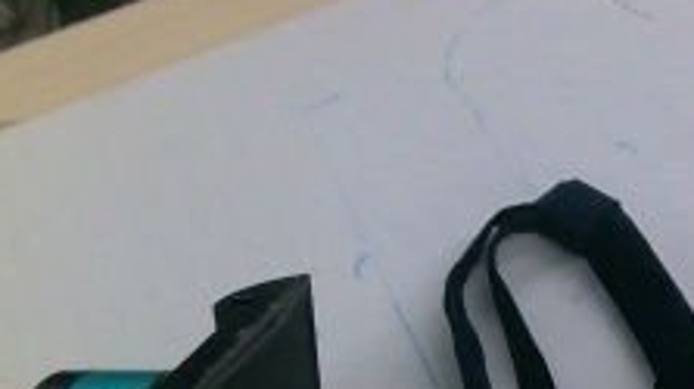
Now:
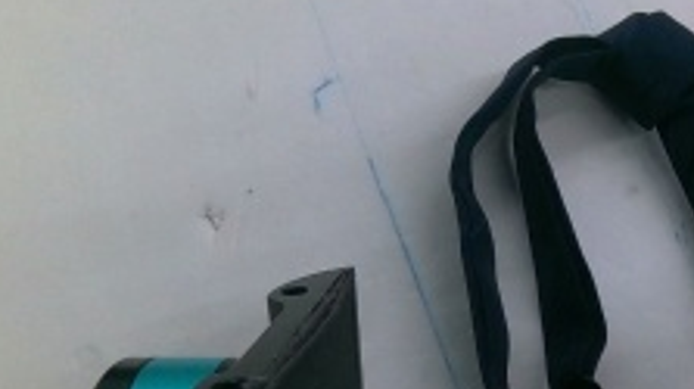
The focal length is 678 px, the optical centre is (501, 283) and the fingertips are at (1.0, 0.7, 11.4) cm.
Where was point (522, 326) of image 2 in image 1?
out of view
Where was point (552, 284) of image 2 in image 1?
[520, 366]
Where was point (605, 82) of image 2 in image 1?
[545, 230]
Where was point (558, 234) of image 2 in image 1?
[518, 332]
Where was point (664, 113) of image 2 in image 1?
[584, 244]
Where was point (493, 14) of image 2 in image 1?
[468, 197]
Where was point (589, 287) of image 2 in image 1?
[541, 362]
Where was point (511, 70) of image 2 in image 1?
[481, 231]
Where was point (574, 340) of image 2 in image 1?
out of view
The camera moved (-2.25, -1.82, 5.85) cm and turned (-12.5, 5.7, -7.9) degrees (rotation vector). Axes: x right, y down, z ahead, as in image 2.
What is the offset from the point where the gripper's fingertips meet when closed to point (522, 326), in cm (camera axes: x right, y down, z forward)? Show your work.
Match in image 1: out of view, so can't triangulate
Estimated depth ≈ 13.1 cm
Right of the camera = (x - centre x) * depth / focal length = (522 - 501) * 13.1 / 678 = 0.4 cm
Down from the camera = (y - centre y) * depth / focal length = (326 - 283) * 13.1 / 678 = 0.8 cm
From the fingertips = (right, down, depth) - fingertips = (0.4, 0.8, 13.1) - (1.0, 0.7, 11.4) = (-0.6, 0.1, 1.7) cm
Between the fingers? no
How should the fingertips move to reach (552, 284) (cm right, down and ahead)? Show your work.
Match in image 1: (520, 366)
Lens distortion: small
Without the rotation = (520, 366) rotated by (12.5, -5.7, 7.9) degrees = (451, 215)
Parallax in x = 451 - 552 = -101 px
Pixels from centre = 451 - 501 = -50 px
Depth = (focal length * move right - pixels from centre * move ahead) / parallax = (678 * (-2.25) - (-50) * 5.85) / (-101) = (-1525.5 - (-292.5)) / (-101) = -1233 / (-101) = 12.2 cm
Right of the camera = (x - centre x) * depth / focal length = (552 - 501) * 12.2 / 678 = 0.9 cm
Down from the camera = (y - centre y) * depth / focal length = (284 - 283) * 12.2 / 678 = 0.0 cm
From the fingertips = (right, down, depth) - fingertips = (0.9, 0.0, 12.2) - (1.0, 0.7, 11.4) = (-0.1, -0.7, 0.8) cm
Between the fingers? maybe
